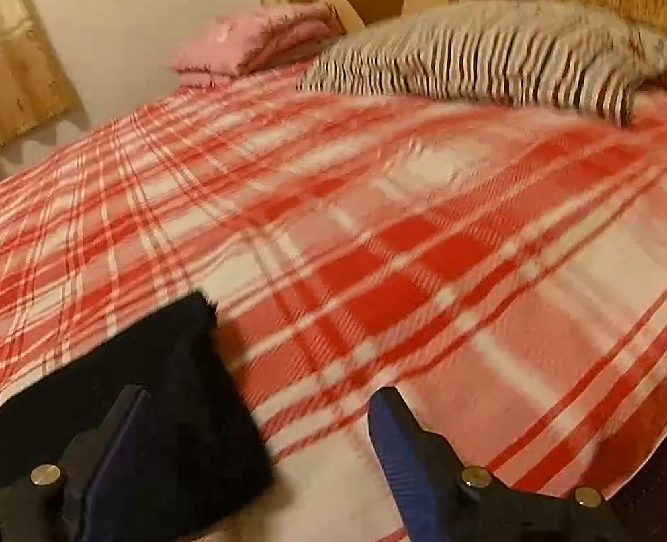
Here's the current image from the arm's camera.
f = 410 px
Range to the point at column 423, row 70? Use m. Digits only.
0.500
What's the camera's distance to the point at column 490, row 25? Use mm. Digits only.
416
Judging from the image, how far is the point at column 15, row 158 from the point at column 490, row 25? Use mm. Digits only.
2331
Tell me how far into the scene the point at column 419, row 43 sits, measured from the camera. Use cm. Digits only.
50.7
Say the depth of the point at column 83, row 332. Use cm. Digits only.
27.4
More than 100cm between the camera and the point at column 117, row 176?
No.
